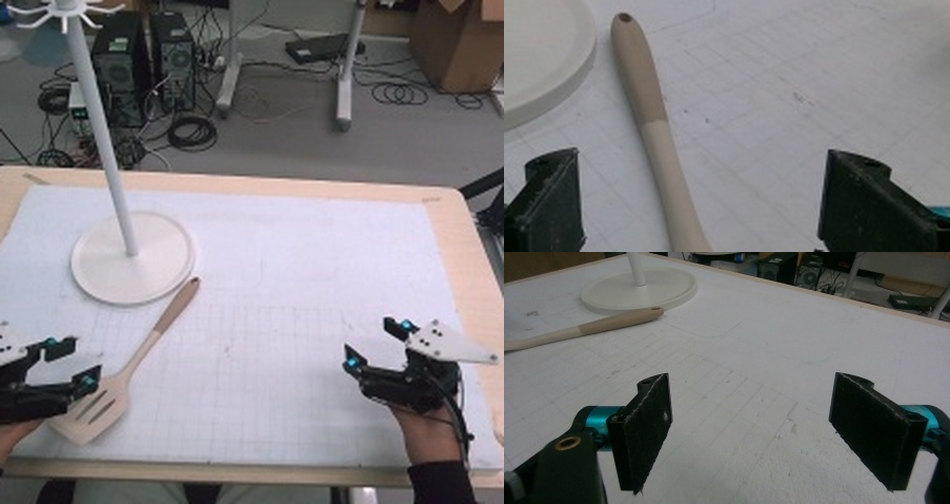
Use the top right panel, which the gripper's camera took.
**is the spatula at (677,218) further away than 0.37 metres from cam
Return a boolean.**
false

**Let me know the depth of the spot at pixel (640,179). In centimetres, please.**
20.6

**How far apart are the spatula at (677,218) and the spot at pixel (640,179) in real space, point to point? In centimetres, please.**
3.0

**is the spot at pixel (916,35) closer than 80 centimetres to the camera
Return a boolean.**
true

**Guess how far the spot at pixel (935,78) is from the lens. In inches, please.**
14.4

